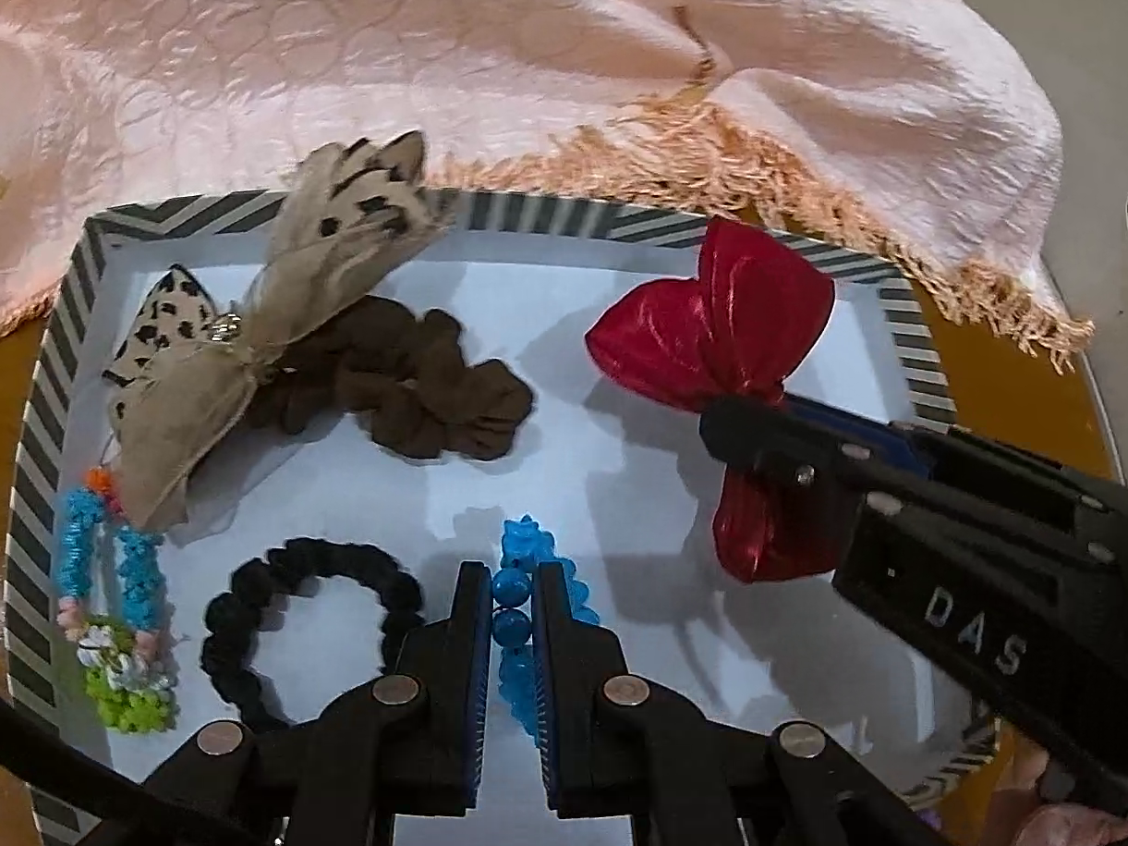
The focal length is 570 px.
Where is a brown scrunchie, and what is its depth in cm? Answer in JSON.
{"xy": [393, 366], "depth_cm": 14.7}
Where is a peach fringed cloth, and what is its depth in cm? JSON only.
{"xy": [639, 6], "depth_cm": 21.5}
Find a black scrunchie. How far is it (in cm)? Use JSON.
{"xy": [234, 616], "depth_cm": 13.5}
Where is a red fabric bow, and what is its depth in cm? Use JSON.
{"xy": [736, 328], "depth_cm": 14.7}
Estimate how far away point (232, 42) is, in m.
0.17
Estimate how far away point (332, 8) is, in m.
0.17
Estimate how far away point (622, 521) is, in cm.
17.9
